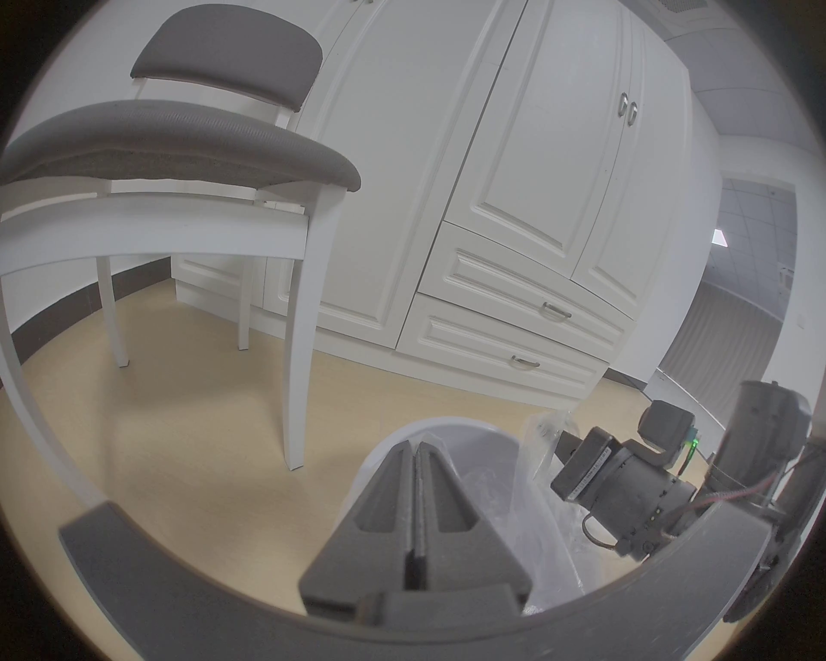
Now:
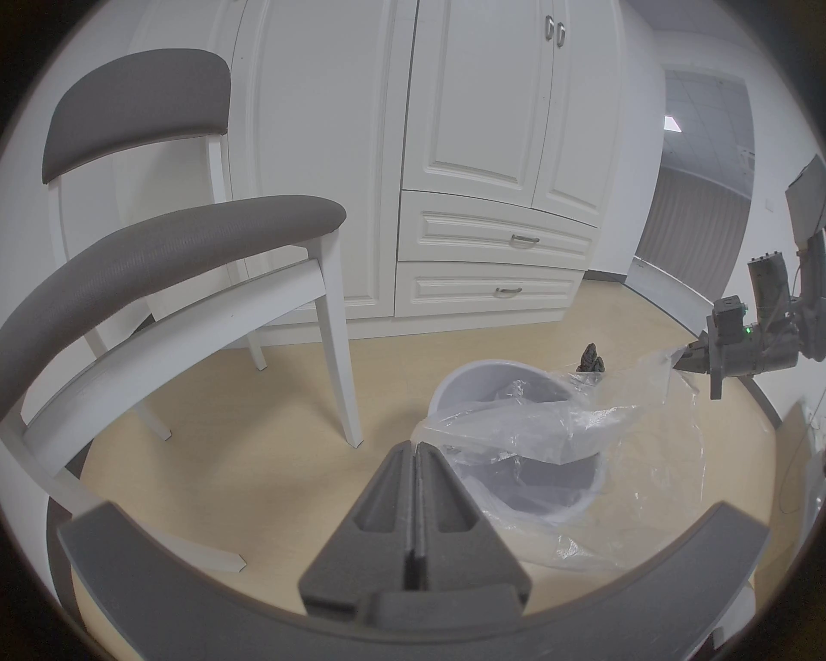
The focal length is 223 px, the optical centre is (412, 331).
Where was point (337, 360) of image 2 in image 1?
[294, 350]
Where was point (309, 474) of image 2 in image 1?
[227, 473]
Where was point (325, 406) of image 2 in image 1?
[281, 411]
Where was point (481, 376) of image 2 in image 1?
[463, 439]
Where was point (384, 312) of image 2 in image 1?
[386, 341]
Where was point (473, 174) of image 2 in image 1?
[519, 227]
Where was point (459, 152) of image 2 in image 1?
[510, 201]
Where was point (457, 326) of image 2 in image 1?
[459, 384]
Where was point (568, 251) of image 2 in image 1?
[598, 337]
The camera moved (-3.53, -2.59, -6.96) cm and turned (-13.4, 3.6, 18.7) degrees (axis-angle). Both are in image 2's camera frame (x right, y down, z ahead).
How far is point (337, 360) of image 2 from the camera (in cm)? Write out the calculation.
In image 1: (294, 350)
Lens distortion: too large to triangulate
Estimated depth ≈ 28.4 cm
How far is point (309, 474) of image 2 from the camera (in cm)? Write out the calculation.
In image 1: (227, 473)
Lens distortion: too large to triangulate
Estimated depth ≈ 36.2 cm
